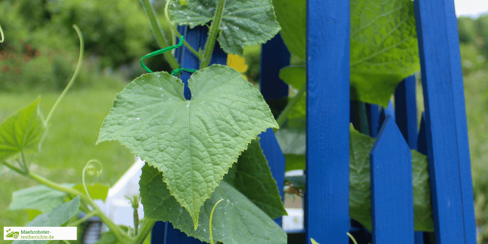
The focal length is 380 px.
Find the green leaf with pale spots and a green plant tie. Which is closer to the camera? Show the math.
Green leaf with pale spots: pixel (189, 128), depth ≈ 29.0 cm
Green plant tie: pixel (160, 53), depth ≈ 34.6 cm
Compare the depths: 29.0 < 34.6
Answer: green leaf with pale spots
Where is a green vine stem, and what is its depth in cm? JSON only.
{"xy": [73, 77], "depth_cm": 39.8}
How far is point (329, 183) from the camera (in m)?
0.362
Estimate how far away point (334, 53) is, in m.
0.368
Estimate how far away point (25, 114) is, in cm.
38.2
